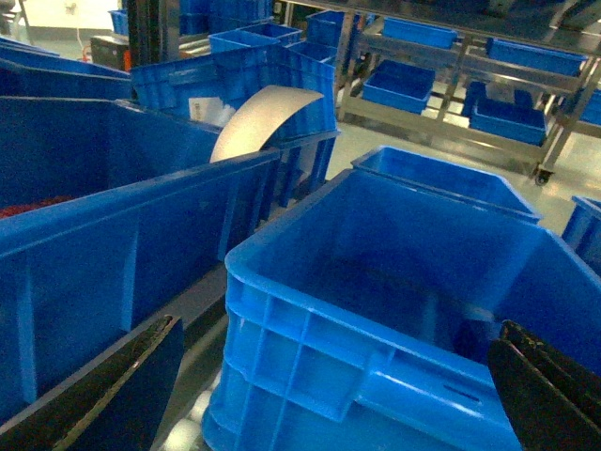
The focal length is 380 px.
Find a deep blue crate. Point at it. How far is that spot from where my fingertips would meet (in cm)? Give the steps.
Where the fingertips would meet: at (339, 319), depth ~ 10.0 cm
Deep blue crate: at (481, 188), depth ~ 95.1 cm
Ahead = object depth - fingertip depth = 95.1 - 10.0 = 85.1 cm
Right of the fingertips ~ 43.2 cm
Down from the fingertips ~ -13.9 cm
Straight-line distance = sqrt(ahead**2 + right**2 + down**2) = sqrt(85.1**2 + 43.2**2 + (-13.9)**2) = 96.4 cm
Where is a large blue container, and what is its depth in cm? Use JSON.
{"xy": [355, 293], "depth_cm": 59.7}
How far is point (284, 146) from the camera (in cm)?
69.9
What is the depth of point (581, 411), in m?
0.073
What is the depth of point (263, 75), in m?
0.678
